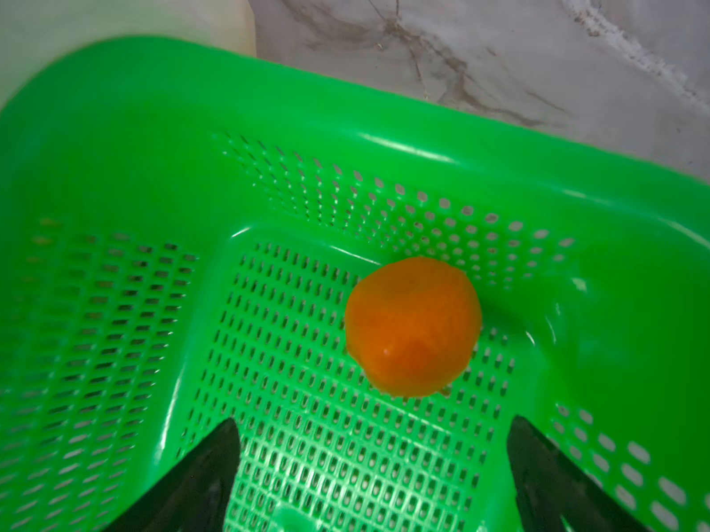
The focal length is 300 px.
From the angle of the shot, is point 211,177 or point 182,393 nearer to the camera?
point 211,177

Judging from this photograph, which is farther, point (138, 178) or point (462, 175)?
point (138, 178)

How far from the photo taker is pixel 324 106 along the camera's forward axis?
8.8cm

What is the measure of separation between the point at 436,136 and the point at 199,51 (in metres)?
0.081

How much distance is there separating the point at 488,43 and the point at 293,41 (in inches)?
4.78

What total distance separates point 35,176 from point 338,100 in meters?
0.112

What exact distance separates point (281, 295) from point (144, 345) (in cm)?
7.9

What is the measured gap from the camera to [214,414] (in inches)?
7.44

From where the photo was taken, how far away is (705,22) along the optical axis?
0.143 metres

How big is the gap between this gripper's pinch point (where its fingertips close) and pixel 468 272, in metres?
0.077

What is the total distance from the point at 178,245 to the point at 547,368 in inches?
8.17

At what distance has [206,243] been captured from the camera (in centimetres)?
18.6

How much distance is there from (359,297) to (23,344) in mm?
141

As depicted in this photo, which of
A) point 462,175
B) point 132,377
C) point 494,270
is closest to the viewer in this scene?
point 462,175

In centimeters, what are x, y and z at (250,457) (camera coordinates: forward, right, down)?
(18.1, -6.1, 10.6)

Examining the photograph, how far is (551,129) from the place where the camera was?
0.516 ft

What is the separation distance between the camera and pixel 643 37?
14.9 cm

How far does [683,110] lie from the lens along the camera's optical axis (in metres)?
0.143

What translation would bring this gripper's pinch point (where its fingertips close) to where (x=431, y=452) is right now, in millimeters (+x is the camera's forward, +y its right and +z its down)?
(64, 35, 44)

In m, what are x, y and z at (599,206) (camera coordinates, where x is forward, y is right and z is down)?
(0.070, 0.061, -0.014)

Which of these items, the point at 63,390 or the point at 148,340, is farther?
the point at 148,340

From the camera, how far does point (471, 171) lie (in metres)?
0.078

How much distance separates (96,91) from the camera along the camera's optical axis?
0.106 m

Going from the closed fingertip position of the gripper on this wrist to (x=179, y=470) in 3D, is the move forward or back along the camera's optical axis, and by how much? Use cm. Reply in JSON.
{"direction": "back", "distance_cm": 2.0}

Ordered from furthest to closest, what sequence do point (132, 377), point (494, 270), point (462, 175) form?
point (132, 377) → point (494, 270) → point (462, 175)

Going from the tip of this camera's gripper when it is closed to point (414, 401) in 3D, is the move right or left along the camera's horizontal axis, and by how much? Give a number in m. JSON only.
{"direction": "right", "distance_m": 0.026}

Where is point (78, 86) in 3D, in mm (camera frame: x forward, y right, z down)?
(106, -93, -56)
